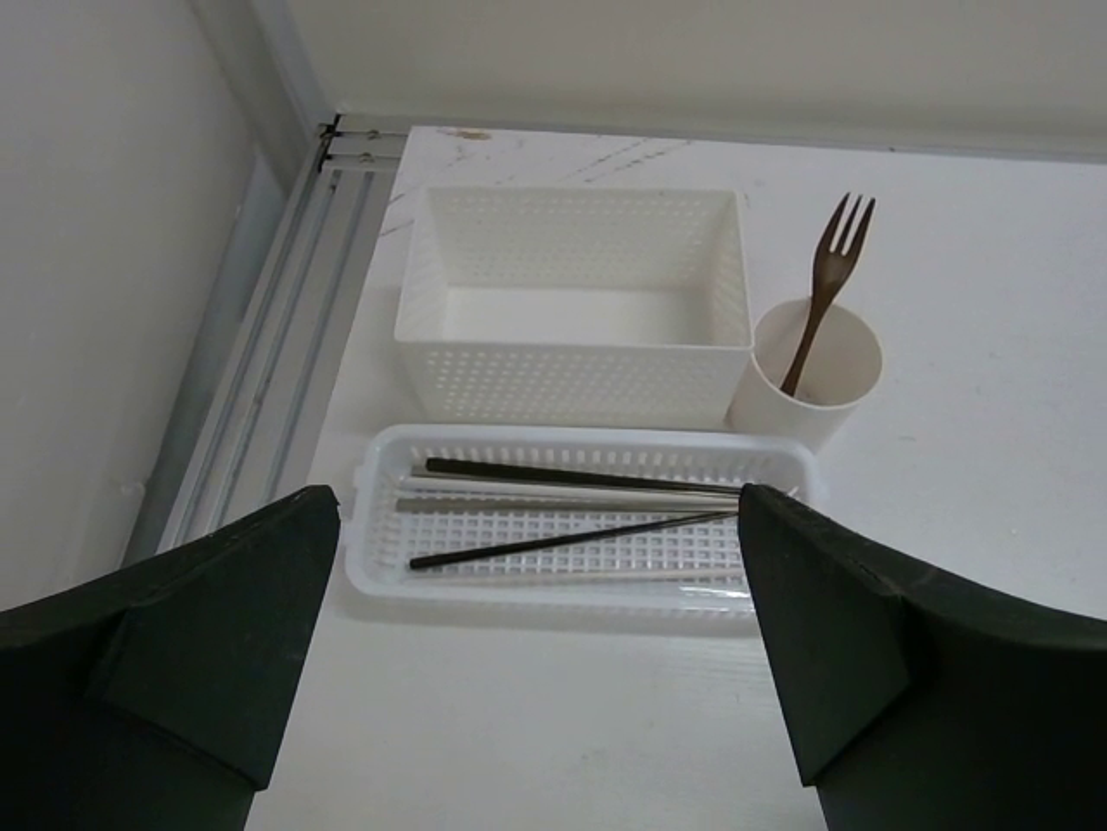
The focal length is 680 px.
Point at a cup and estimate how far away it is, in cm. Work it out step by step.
Location: (843, 364)
Opposite edges: (790, 436), (832, 306)
Size in the image = √((832 − 790)² + (436 − 306)²) = 137 px
Real size ≈ 8.3 cm
Depth = focal length × real size / size in the image = 680 × 8.3 / 137 = 41.2 cm
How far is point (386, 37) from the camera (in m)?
0.56
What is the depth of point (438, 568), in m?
0.41
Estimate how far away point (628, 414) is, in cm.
43.3
